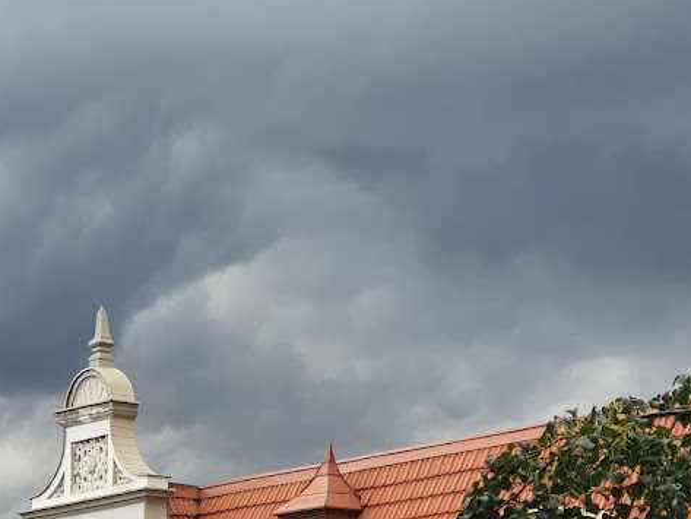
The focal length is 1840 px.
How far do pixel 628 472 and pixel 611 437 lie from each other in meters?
0.44

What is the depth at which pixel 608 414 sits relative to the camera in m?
13.2

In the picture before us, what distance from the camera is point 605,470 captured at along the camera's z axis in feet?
42.1

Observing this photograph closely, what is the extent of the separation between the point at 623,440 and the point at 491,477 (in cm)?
130

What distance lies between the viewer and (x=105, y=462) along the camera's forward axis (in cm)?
3045

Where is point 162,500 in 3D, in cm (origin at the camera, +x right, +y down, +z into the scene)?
(-296, 392, 2985)

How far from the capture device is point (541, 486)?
13.1 m

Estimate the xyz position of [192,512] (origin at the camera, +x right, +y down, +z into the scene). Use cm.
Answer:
(-256, 421, 3066)

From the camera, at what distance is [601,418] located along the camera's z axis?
13159 millimetres

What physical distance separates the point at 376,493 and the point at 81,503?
210 inches

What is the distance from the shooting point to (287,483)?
29821mm

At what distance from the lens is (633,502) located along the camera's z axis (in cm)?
1338

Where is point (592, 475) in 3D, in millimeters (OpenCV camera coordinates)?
(1700, 1493, 12867)

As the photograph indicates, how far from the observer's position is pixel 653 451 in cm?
1281

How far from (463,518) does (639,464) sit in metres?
1.28

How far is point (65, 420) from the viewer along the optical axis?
31.2 m

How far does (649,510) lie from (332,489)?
51.4 feet

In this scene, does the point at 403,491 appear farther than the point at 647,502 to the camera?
Yes

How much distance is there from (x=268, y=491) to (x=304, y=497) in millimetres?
1775
